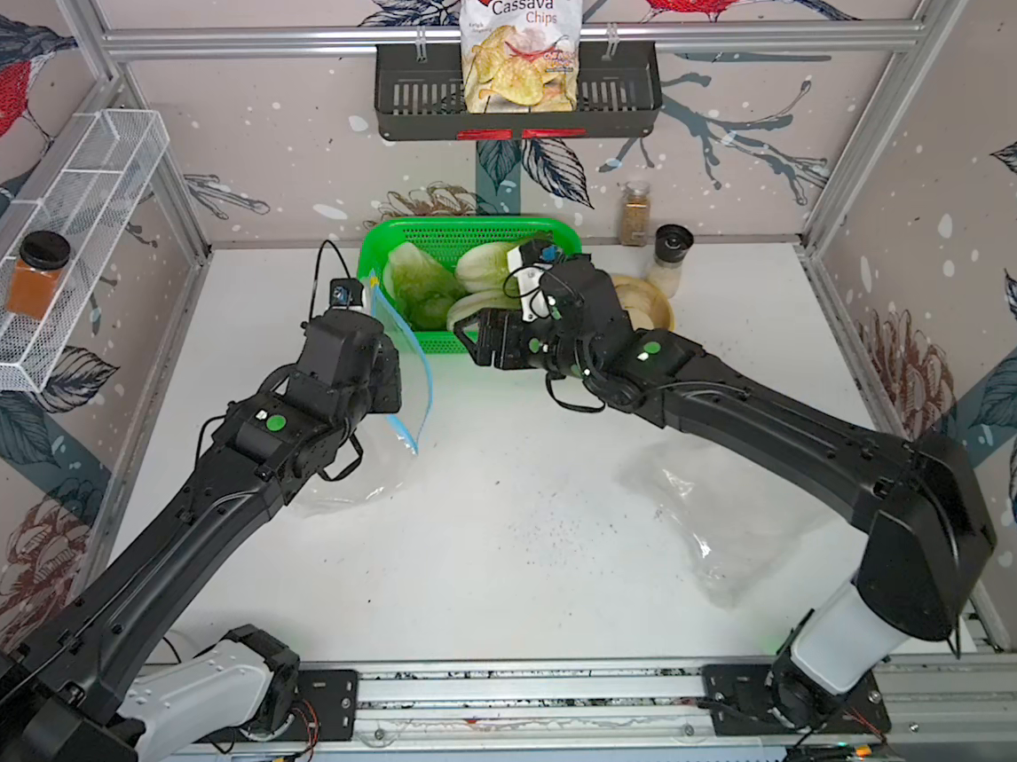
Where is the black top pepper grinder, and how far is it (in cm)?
(673, 241), 107.7 cm
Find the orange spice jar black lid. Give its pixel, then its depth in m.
(43, 255), 0.673 m
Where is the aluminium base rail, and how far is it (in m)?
(547, 730), 0.736 m
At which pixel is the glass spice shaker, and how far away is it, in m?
(635, 200), 1.204 m
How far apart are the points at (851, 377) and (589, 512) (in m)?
0.510
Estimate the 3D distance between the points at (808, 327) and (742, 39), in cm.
50.2
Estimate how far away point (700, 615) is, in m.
0.819
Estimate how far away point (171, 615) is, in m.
0.446
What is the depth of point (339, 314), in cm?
60.3
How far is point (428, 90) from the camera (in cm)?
96.6
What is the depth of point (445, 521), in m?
0.889
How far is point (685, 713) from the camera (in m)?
0.747
